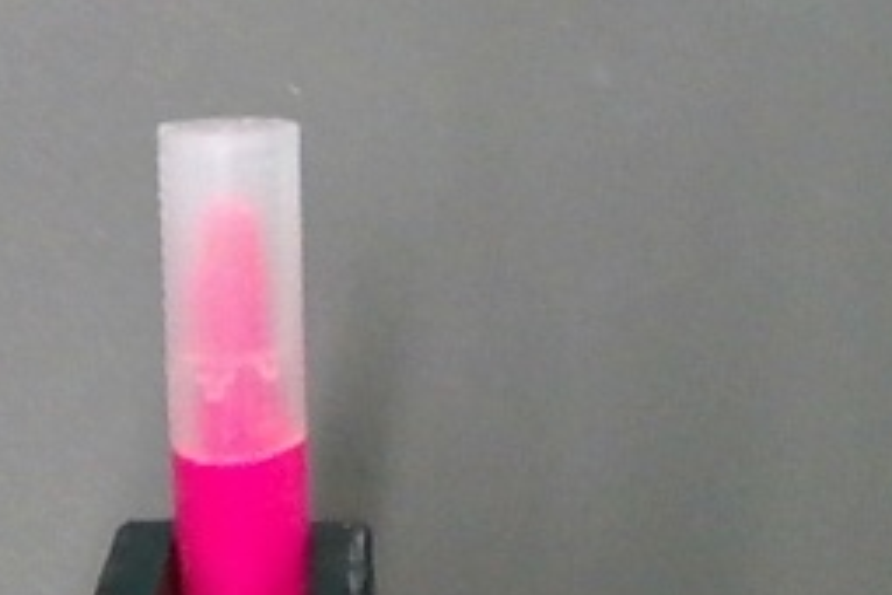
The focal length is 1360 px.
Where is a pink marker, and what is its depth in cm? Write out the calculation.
Position in the image: (225, 169)
Opposite edges: (181, 550), (307, 545)
Size in the image = √((307 − 181)² + (550 − 545)²) = 126 px
Real size ≈ 1.4 cm
Depth = focal length × real size ÷ size in the image = 1360 × 1.4 ÷ 126 = 15.1 cm
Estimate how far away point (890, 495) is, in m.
0.331
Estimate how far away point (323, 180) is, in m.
0.331
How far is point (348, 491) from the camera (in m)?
0.302
